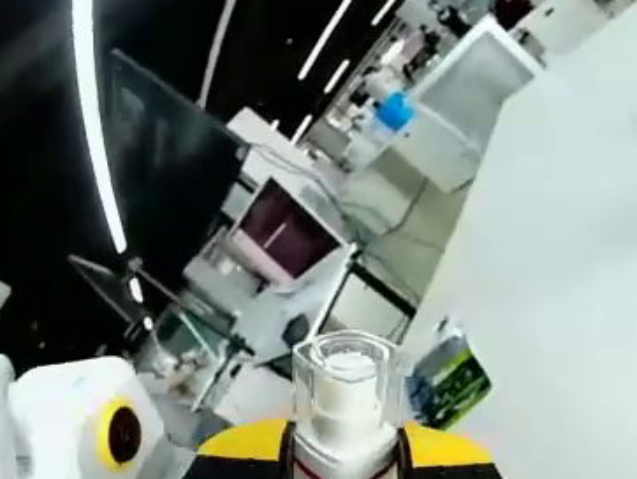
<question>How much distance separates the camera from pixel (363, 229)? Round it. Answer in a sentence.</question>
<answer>The distance from the camera to pixel (363, 229) is 447 cm.</answer>
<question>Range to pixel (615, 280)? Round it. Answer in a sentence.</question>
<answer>The estimated depth of pixel (615, 280) from the camera is 29 cm.</answer>
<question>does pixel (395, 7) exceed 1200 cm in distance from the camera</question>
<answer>nope</answer>
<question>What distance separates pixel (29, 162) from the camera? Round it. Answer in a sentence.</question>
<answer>Looking through the camera, pixel (29, 162) is about 199 cm away.</answer>
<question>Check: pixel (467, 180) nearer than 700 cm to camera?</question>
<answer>yep</answer>
